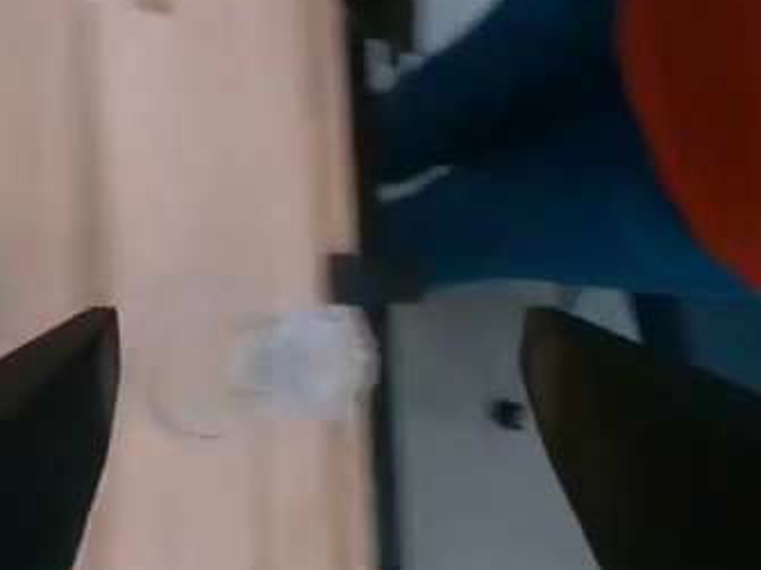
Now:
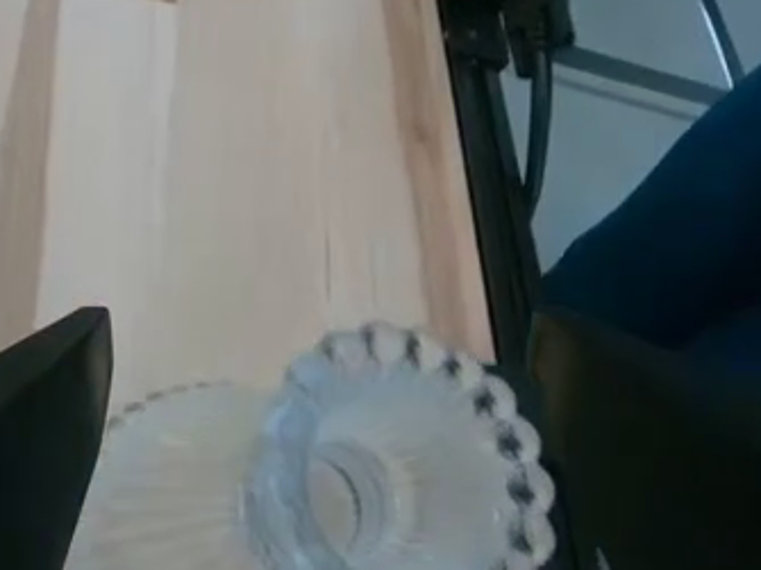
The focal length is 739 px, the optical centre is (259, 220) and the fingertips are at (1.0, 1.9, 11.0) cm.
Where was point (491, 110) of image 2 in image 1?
[369, 83]
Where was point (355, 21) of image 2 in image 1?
[286, 13]
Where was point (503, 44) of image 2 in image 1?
[381, 35]
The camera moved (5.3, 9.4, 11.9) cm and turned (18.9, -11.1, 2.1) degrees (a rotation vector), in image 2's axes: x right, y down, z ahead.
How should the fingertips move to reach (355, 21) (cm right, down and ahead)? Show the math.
In image 1: (286, 13)
Lens distortion: small
With the camera's turn undone = (286, 13) rotated by (-18.9, 11.1, -2.1) degrees = (427, 257)
Parallax in y = 257 - 21 = 236 px
Pixels from centre = 257 - 220 = 37 px
Depth = (focal length * move down - pixels from centre * move ahead) / parallax = (739 * 9.4 - 37 * 11.9) / 236 = (6946.6 - 440.3) / 236 = 6506.3 / 236 = 27.6 cm
Right of the camera = (x - centre x) * depth / focal length = (355 - 259) * 27.6 / 739 = 3.6 cm
Down from the camera = (y - centre y) * depth / focal length = (21 - 220) * 27.6 / 739 = -7.4 cm
Offset = (right, down, depth) - fingertips = (3.6, -7.4, 27.6) - (1.0, 1.9, 11.0) = (2.6, -9.3, 16.6) cm
Between the fingers? no
